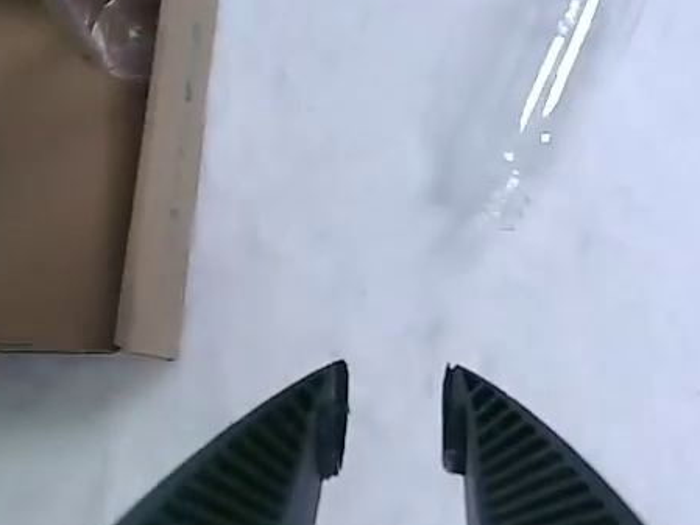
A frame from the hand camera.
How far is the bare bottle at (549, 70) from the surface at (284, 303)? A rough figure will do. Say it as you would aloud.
One hundred thirty-six millimetres
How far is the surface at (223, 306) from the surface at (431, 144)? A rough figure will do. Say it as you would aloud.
One hundred millimetres
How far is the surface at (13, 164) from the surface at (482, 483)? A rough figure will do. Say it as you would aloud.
Two hundred thirty-seven millimetres
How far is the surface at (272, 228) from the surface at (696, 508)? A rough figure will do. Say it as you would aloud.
One hundred eighty-seven millimetres
